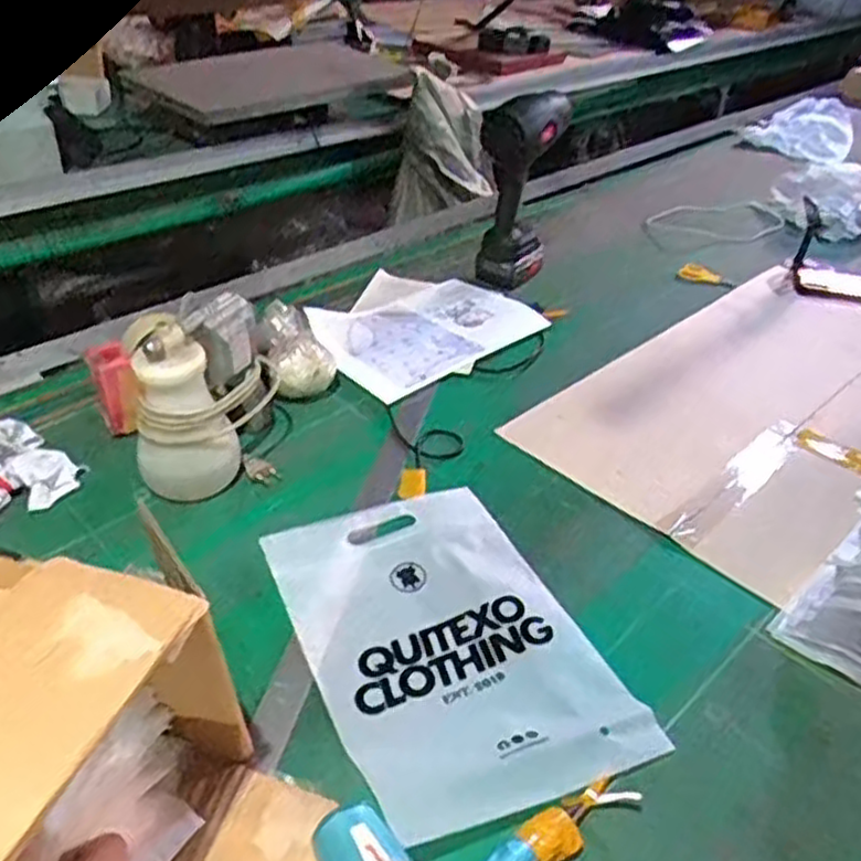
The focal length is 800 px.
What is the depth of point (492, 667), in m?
0.72
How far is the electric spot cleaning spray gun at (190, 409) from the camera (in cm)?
87.8
